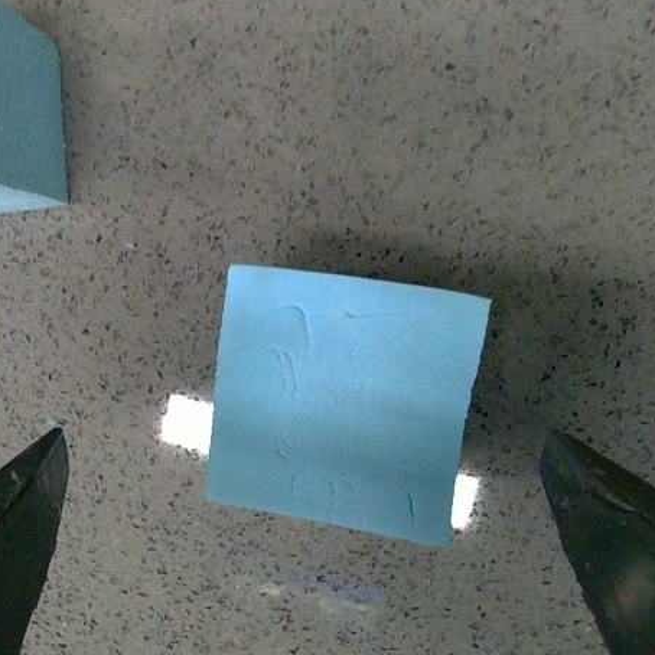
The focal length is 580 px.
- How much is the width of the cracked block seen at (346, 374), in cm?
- approximately 5.2 cm
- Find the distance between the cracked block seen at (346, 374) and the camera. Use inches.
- approximately 4.8 in
